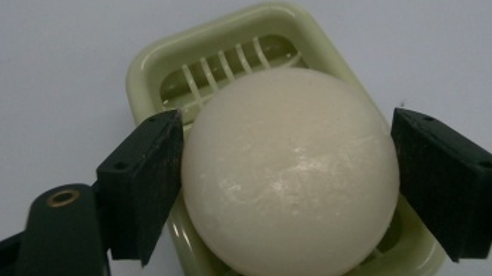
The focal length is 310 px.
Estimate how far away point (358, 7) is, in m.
0.173
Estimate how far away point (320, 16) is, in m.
0.171
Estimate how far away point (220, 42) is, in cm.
13.5
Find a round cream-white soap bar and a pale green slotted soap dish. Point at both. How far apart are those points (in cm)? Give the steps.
Round cream-white soap bar: pixel (291, 168), depth ≈ 7.2 cm
Pale green slotted soap dish: pixel (268, 37), depth ≈ 14.1 cm
Difference in the image plane ≈ 4.8 cm
Depth difference = 14.1 − 7.2 = 6.9 cm
Distance = √(difference in the image plane² + depth difference²) = √(4.8² + 6.9²) = 8.4 cm
